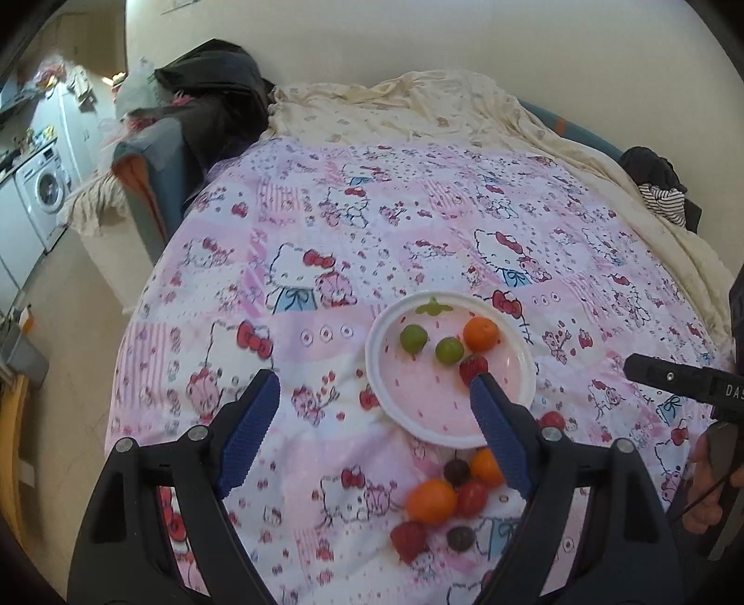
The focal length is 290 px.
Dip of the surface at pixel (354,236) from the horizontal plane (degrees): 0 deg
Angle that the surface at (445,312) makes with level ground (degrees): 36 deg
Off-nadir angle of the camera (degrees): 41 deg
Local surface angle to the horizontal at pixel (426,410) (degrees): 15 deg
